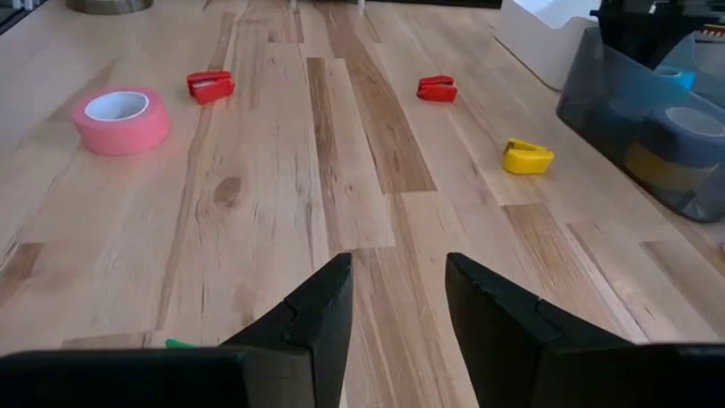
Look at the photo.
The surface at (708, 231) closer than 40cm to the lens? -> Yes
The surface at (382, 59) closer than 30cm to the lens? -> No
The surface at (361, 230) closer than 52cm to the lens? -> Yes
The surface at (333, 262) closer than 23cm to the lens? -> Yes
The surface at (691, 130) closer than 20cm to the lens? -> No
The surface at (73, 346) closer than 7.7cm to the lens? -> No
